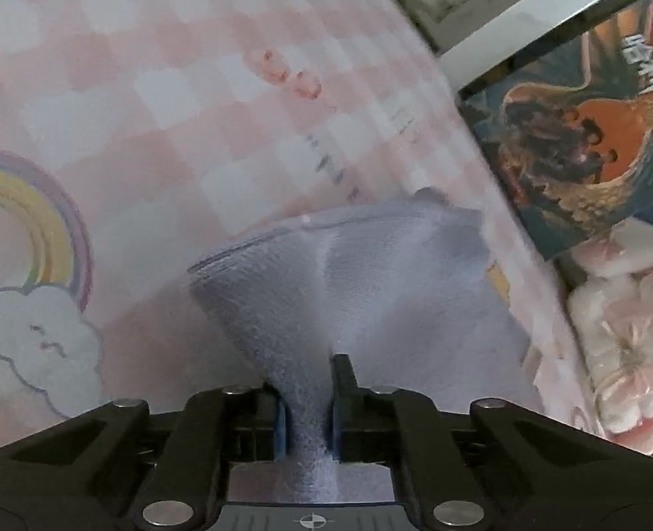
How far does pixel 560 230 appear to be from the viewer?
0.400m

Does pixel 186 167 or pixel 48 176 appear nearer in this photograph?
pixel 48 176

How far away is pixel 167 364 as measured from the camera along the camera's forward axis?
148 mm

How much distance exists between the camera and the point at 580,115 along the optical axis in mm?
381

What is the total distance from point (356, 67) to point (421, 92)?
84 millimetres

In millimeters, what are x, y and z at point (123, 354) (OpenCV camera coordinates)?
(-61, 27, 139)

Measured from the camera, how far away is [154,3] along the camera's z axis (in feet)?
0.666

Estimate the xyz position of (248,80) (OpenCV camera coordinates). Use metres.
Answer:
(-0.038, -0.091, 0.230)

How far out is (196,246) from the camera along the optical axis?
0.173m

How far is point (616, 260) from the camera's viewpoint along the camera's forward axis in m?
0.407

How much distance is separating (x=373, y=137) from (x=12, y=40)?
0.687 feet

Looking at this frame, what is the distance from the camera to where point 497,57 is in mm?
418

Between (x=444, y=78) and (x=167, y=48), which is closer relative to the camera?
(x=167, y=48)

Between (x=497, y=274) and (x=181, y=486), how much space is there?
318 mm

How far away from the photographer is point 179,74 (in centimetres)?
19.8

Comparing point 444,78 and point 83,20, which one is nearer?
point 83,20

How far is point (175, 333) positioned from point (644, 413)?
451mm

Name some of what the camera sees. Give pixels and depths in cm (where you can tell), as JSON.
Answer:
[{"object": "lavender cloth", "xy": [380, 275]}, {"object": "pink checked mat", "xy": [48, 22], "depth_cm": 15.6}]
